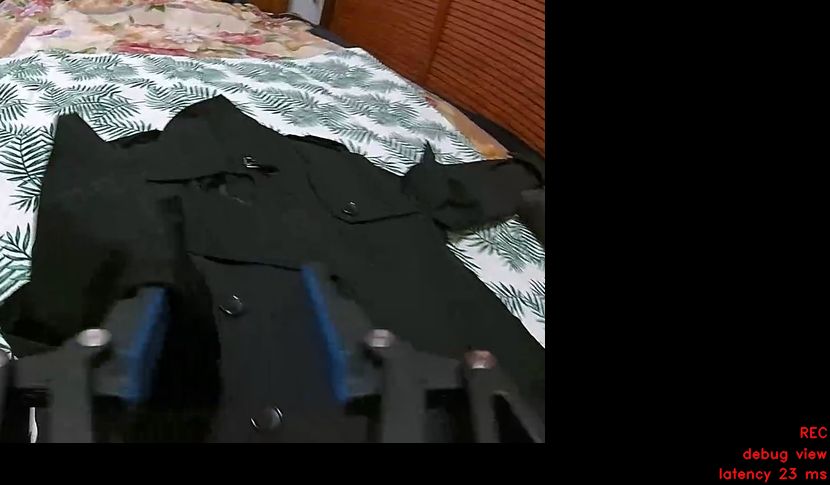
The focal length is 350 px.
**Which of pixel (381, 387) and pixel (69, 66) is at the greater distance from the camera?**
Pixel (69, 66)

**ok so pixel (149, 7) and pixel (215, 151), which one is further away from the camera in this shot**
Pixel (149, 7)

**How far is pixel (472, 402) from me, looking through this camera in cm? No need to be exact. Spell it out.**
Six centimetres

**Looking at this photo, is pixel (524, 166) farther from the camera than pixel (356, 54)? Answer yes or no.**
No

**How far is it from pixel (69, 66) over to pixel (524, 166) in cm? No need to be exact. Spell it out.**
One hundred one centimetres

